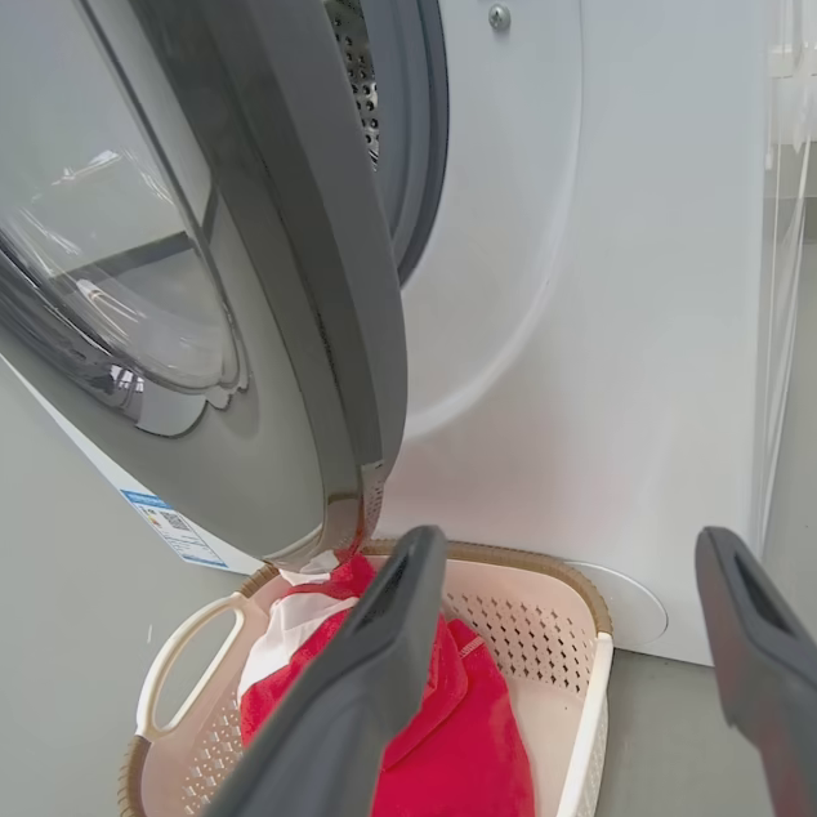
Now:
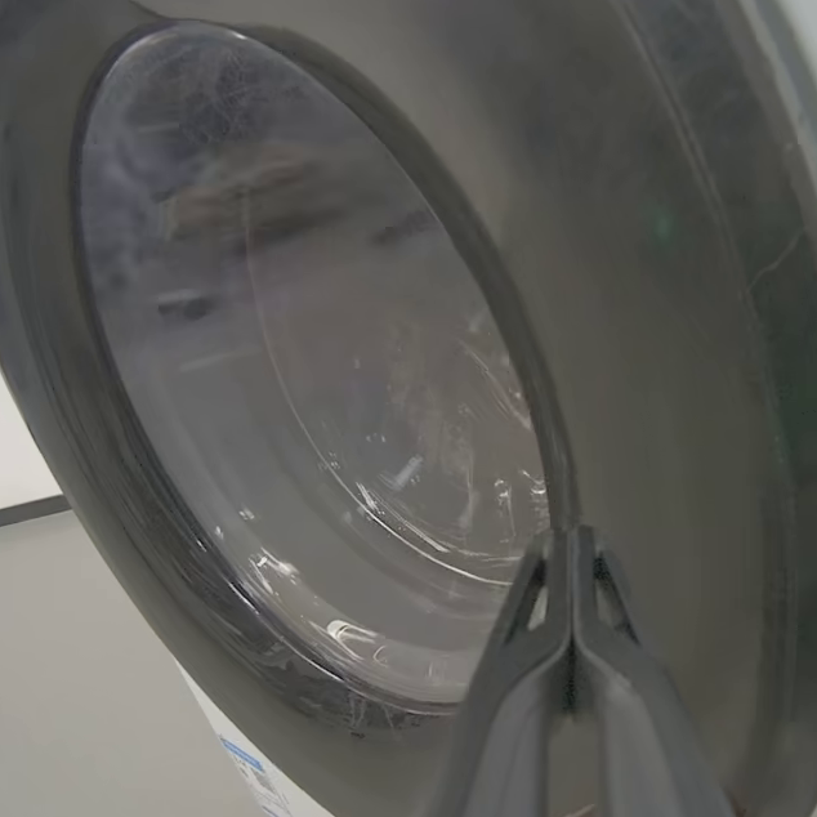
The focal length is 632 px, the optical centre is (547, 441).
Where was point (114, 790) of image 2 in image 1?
[21, 593]
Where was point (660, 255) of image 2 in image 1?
out of view
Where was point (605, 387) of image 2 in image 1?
out of view
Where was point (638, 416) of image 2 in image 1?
out of view
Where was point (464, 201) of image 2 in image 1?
out of view
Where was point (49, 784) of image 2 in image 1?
out of view
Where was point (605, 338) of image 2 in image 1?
out of view
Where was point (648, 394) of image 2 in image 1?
out of view
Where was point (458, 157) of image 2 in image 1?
out of view
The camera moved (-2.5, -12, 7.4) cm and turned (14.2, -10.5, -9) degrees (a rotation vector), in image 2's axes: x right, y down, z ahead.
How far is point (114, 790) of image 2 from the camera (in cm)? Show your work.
Match in image 1: (21, 593)
Lens distortion: too large to triangulate
Estimated depth ≈ 70.2 cm
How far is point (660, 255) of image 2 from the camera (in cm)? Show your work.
Match in image 1: out of view, so can't triangulate
Estimated depth ≈ 12.5 cm
